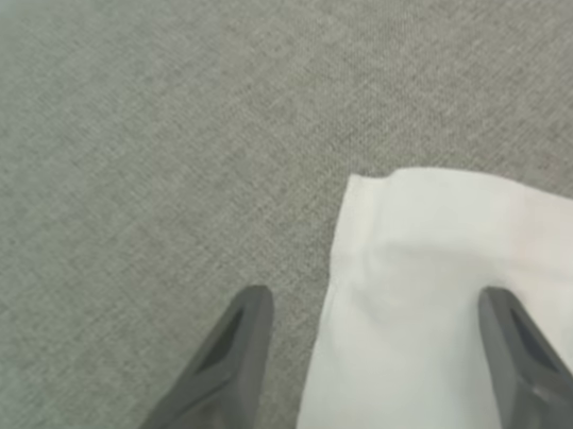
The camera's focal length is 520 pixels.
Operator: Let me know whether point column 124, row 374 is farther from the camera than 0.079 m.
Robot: Yes
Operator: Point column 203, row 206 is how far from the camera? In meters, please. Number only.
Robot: 0.129
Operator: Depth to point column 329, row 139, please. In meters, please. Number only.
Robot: 0.136
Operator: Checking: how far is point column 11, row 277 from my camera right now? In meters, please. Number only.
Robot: 0.124
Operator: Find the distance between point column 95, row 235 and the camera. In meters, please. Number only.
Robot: 0.128
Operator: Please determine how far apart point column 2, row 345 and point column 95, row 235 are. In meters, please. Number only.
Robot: 0.031
